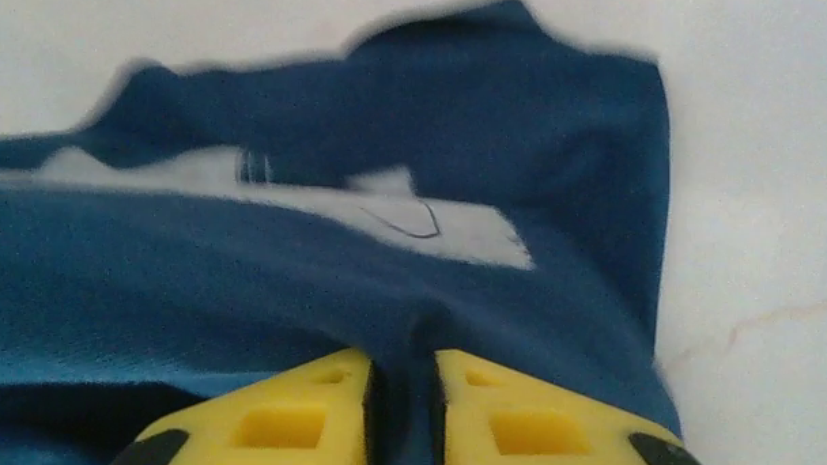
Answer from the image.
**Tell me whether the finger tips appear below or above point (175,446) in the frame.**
above

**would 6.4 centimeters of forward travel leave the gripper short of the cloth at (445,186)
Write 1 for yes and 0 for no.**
1

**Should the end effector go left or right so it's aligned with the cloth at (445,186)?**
right

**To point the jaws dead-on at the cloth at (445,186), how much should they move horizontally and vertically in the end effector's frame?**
right by 1.9 centimeters and down by 4.3 centimeters

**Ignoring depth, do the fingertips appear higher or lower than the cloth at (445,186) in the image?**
lower

